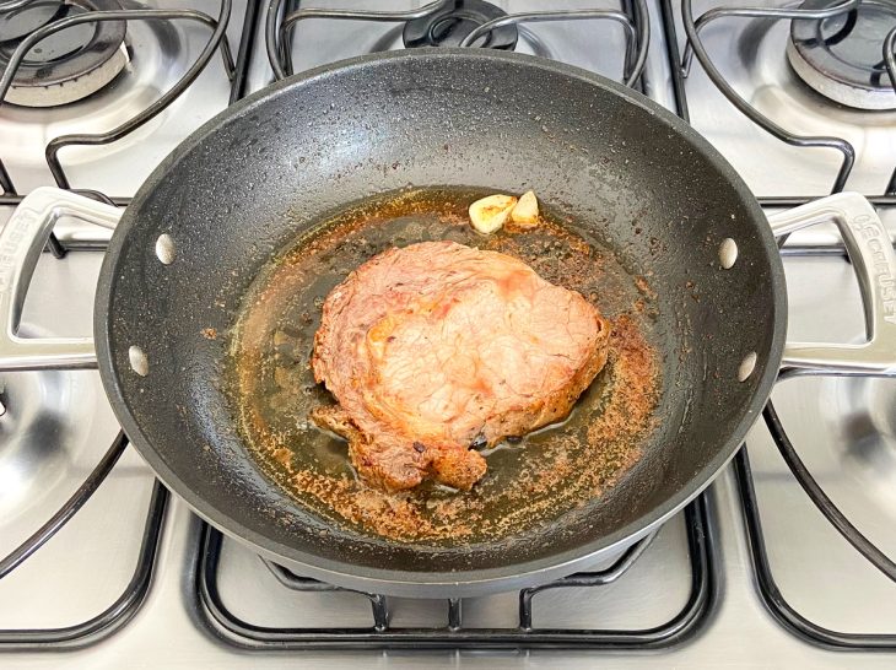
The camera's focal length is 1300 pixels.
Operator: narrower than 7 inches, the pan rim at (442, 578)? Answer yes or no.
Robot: No.
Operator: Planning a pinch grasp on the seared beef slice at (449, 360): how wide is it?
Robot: Roughly 5 inches.
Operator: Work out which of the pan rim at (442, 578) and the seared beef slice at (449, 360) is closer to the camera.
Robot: The pan rim.
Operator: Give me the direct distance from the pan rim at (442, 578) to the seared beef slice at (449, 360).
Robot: Roughly 6 inches.
